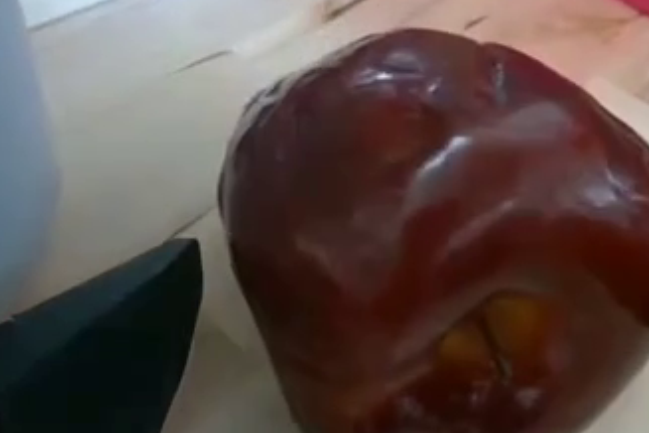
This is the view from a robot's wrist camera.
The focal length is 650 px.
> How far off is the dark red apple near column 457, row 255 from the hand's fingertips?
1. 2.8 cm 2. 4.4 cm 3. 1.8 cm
1
